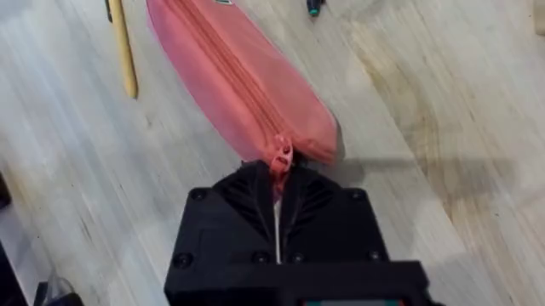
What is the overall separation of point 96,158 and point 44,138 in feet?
0.232

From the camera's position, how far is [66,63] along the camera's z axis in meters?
0.343

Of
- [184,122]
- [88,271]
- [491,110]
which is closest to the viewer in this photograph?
[491,110]

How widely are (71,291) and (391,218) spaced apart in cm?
35.3

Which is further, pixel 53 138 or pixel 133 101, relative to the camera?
pixel 53 138

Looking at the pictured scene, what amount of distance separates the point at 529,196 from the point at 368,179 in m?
0.128

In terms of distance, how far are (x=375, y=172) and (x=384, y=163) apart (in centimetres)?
1.2

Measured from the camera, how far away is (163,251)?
0.324 metres

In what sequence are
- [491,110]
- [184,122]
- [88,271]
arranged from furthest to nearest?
[88,271] → [184,122] → [491,110]

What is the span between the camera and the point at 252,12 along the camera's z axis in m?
0.299

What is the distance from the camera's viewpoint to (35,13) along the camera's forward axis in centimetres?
34.9

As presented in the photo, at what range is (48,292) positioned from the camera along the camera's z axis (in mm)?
355

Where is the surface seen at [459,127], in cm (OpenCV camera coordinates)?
(15.6, -1.8, 26.5)

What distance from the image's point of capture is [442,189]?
0.269 meters

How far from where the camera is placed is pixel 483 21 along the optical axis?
260 millimetres

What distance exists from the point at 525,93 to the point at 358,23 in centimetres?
14.9

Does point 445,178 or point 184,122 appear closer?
point 445,178

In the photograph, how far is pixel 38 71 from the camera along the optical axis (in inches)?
13.79

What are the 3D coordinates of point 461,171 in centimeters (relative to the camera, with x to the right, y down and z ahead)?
(15.8, 1.9, 26.5)

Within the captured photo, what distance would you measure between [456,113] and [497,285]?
0.489 ft

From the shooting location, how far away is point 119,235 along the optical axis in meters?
0.334

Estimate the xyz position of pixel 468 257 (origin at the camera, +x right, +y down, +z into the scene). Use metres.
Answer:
(0.164, 0.094, 0.266)

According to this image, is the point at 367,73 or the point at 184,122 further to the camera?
the point at 184,122
